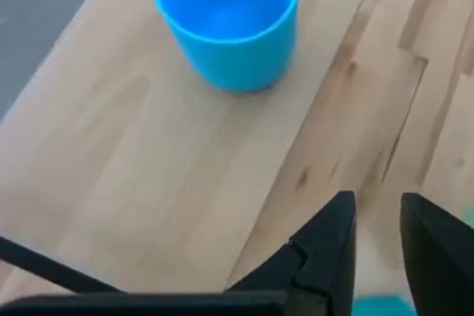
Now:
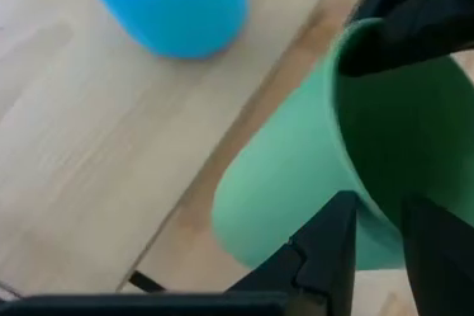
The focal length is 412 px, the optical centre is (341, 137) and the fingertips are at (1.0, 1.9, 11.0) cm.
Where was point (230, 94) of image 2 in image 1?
[286, 120]
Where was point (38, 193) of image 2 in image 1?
[149, 216]
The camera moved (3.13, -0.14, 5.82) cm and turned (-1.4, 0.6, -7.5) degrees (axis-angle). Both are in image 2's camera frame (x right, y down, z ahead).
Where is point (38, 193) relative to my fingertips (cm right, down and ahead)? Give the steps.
In image 1: (149, 216)
Lens distortion: small
Corrected for the turn = (149, 216) rotated by (1.4, -0.6, 7.5) degrees = (136, 180)
Disparity in x = 136 - 38 = 98 px
Pixels from centre = 136 - 341 = -205 px
Depth = (focal length * move right - pixels from centre * move ahead) / disparity = (412 * 3.13 - (-205) * 5.82) / 98 = (1289.56 - (-1193.1)) / 98 = 2482.66 / 98 = 25.3 cm
Right of the camera ~ -18.9 cm
Down from the camera ~ 3.5 cm
From the fingertips = (right, down, depth) - fingertips = (-18.9, 3.5, 25.3) - (1.0, 1.9, 11.0) = (-19.9, 1.6, 14.3) cm
Would closing now pinch that exact spot? no
